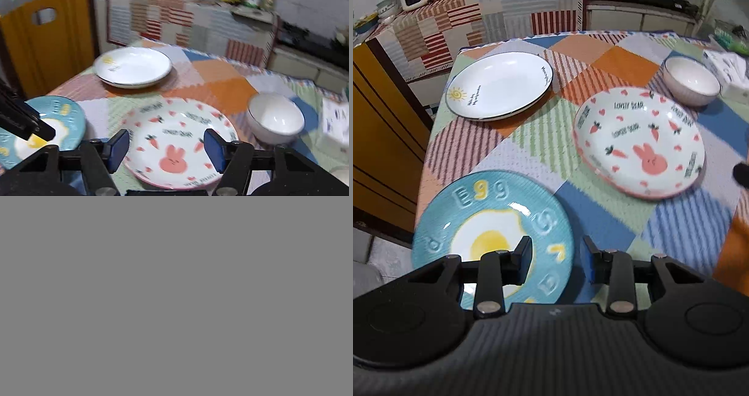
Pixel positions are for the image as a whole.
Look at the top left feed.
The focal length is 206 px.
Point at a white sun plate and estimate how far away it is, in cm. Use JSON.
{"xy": [133, 67], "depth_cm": 57.0}
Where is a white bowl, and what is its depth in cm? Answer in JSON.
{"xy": [276, 116], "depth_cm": 37.9}
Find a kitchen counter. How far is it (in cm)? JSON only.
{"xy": [196, 15], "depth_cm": 134.4}
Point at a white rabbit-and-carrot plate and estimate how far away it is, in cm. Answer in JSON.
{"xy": [181, 141], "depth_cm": 35.3}
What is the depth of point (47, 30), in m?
0.610
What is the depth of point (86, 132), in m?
0.368
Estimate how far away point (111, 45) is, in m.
1.873
